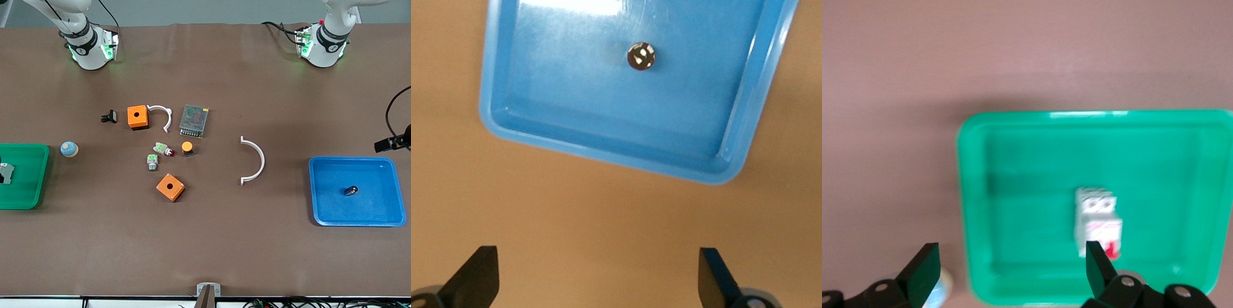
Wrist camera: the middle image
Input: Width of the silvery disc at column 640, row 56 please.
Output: 3 cm.
